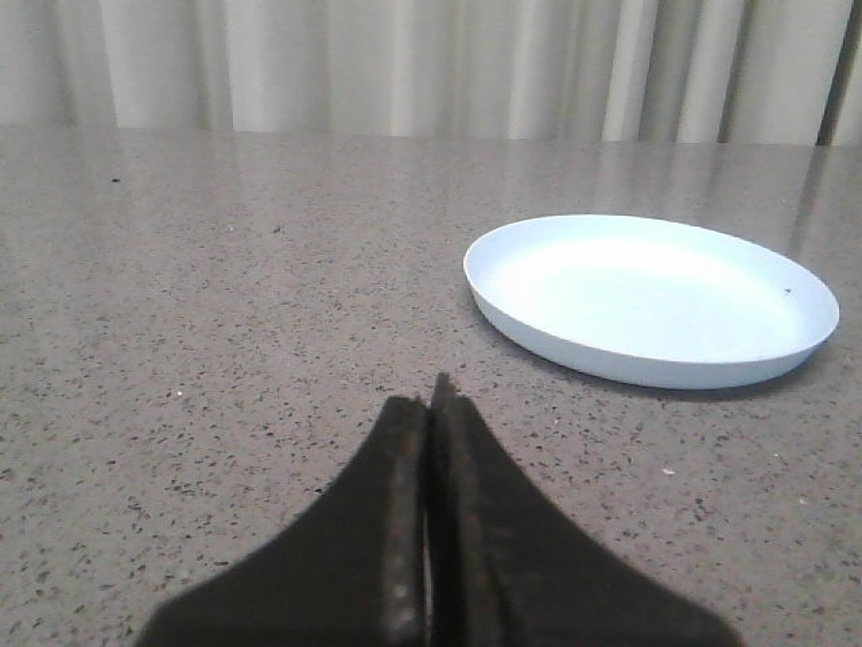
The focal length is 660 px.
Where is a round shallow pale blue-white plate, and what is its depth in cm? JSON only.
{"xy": [653, 297], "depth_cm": 37.0}
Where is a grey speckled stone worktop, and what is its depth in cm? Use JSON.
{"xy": [243, 297], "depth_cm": 35.4}
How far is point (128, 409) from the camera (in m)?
0.261
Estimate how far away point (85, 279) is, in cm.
37.0
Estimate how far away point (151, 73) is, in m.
0.711
